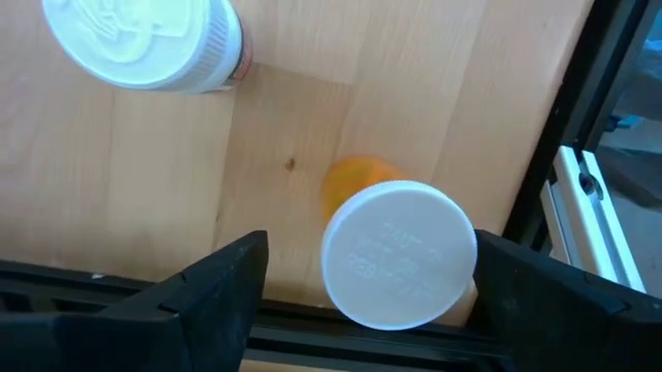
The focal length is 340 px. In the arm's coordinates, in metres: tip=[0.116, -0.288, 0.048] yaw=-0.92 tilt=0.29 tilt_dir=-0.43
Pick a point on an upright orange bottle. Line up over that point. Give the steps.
Upright orange bottle: at (398, 266)
Going straight down, the gripper lands at: (364, 247)
Offset right in the image ~ 0.003 m
Offset up in the image ~ 0.002 m
Image right, in the arm's axes = (cos(yaw), sin(yaw)) = (cos(-0.92), sin(-0.92)) = (0.606, -0.796)
Image up, in the arm's axes = (-sin(yaw), cos(yaw)) = (0.796, 0.606)
Move = offset right * image right + offset up * image up = 0.003 * (0.606, -0.796) + 0.002 * (0.796, 0.606) = (0.003, -0.001) m
New position = tip + move = (0.116, -0.288) + (0.003, -0.001) = (0.119, -0.289) m
Length of the move = sqrt(0.003**2 + (-0.001)**2) = 0.003 m
Already lined up (within 0.02 m)? 0.003 < 0.02, so yes
